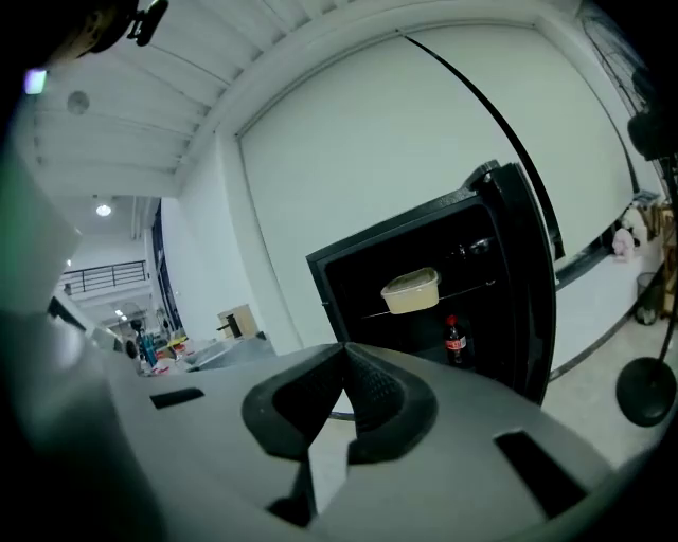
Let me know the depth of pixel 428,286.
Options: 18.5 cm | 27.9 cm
27.9 cm
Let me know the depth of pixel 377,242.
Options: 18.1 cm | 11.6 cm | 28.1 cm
28.1 cm
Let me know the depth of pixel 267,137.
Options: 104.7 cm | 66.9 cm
104.7 cm
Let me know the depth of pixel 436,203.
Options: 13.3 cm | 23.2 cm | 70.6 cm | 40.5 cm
23.2 cm
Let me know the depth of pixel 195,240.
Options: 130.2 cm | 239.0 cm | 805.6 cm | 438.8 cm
130.2 cm
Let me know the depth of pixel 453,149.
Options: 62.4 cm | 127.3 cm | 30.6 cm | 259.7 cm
62.4 cm
